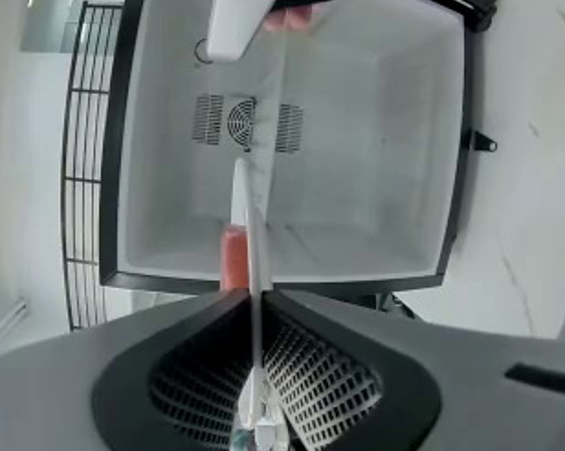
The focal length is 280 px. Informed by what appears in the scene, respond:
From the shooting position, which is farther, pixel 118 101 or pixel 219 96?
pixel 219 96

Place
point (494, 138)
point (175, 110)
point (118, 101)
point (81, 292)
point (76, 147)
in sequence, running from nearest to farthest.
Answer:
point (118, 101) < point (494, 138) < point (175, 110) < point (76, 147) < point (81, 292)

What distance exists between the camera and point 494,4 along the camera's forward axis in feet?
0.880

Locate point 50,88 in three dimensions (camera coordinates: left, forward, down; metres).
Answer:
(3.521, 3.015, -1.895)

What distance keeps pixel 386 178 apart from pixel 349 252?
17.5cm

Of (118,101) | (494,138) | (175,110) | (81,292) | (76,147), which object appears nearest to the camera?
(118,101)

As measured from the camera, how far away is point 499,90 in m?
0.311

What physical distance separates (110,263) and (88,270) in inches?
190.50

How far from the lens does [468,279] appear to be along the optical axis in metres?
0.392

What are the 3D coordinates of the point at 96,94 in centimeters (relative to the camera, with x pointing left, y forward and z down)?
(281.5, 330.5, -186.3)

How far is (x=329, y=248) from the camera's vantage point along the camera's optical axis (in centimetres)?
43.8

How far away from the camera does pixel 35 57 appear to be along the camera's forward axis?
108.95 inches

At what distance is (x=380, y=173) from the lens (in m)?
0.525

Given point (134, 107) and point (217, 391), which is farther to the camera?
point (134, 107)

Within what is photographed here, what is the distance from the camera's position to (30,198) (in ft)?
11.084

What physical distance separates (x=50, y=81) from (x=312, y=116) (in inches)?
185.98

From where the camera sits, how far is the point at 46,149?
3266mm

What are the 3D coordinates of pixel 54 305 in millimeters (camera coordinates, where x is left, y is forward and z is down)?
(3860, 3985, 1578)

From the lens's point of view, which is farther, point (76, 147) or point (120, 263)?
point (76, 147)

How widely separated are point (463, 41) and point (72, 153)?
15.531 ft

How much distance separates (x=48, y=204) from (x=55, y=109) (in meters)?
1.497

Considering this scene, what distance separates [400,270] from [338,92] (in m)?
0.337

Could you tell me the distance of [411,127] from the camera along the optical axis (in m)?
0.430
